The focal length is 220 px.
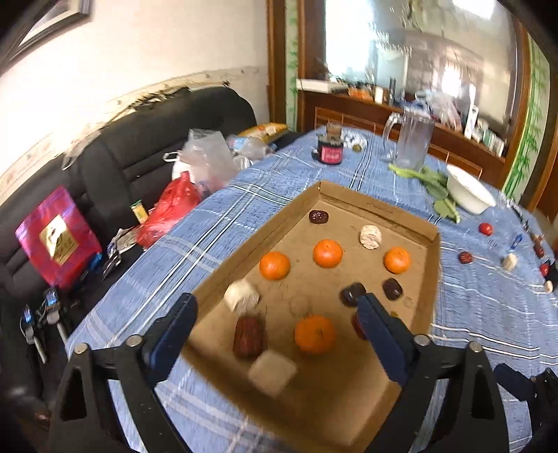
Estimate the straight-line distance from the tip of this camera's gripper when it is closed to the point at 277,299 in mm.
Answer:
93

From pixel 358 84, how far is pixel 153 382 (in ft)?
4.684

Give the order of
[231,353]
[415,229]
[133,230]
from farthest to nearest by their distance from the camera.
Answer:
[133,230] > [415,229] > [231,353]

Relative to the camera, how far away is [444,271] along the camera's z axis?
23.4cm

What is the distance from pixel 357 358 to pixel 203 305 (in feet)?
0.522

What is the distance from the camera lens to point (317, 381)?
0.154 metres

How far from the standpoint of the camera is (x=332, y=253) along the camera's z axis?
23.1 centimetres

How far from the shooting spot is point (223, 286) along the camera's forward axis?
0.704 ft

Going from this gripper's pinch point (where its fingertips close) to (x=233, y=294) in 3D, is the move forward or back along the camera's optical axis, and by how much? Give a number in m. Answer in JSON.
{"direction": "forward", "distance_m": 0.061}

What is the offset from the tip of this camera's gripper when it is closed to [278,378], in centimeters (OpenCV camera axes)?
(0.0, 7.4, 0.5)

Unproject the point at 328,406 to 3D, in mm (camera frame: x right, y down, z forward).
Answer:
(43, 148, 136)

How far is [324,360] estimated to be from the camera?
16.9cm

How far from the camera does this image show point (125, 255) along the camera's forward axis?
670 millimetres

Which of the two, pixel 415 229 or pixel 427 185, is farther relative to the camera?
pixel 427 185

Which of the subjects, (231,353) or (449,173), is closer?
(231,353)

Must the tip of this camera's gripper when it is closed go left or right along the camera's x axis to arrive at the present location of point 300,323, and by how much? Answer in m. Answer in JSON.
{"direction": "right", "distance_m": 0.020}

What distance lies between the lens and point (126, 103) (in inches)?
30.39

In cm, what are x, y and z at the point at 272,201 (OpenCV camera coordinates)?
(-1.0, -5.3, 34.5)

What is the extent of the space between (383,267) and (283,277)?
5.00 inches

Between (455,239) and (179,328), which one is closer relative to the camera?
(179,328)

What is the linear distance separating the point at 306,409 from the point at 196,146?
2.486 feet

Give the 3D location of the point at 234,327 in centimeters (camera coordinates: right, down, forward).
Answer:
(-4.3, 9.2, 19.6)

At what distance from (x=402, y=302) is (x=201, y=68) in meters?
1.512

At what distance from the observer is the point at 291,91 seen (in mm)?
1272

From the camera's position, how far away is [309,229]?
0.296m

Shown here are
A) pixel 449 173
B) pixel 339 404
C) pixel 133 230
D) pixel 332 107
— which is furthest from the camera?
pixel 332 107

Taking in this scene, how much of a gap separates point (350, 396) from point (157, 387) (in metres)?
0.176
